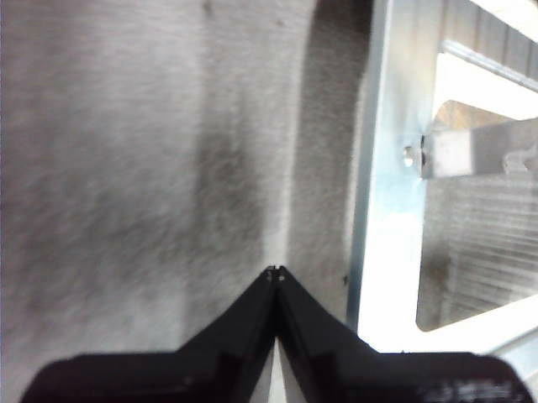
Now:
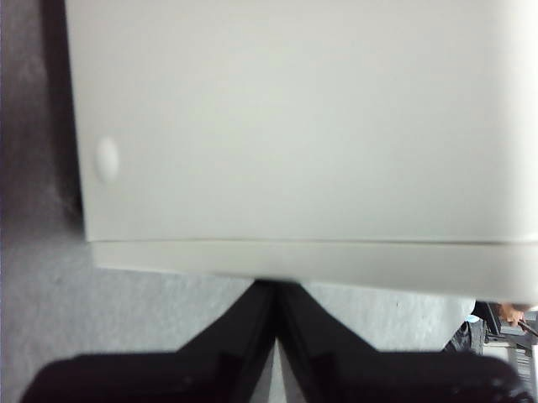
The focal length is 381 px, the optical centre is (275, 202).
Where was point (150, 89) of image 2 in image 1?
out of view
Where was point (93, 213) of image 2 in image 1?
out of view
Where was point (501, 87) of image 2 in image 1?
out of view
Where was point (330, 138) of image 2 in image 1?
out of view
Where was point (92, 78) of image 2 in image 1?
out of view
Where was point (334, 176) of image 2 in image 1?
out of view
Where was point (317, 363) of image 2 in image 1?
on the gripper
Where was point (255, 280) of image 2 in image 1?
on the gripper
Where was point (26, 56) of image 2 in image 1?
out of view
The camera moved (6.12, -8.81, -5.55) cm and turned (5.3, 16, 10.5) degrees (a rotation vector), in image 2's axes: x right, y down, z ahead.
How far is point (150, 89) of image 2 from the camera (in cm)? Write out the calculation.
In image 1: out of view, so can't triangulate
Depth ≈ 13.1 cm
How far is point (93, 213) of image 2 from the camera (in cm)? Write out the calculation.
In image 1: out of view, so can't triangulate
Depth ≈ 15.8 cm
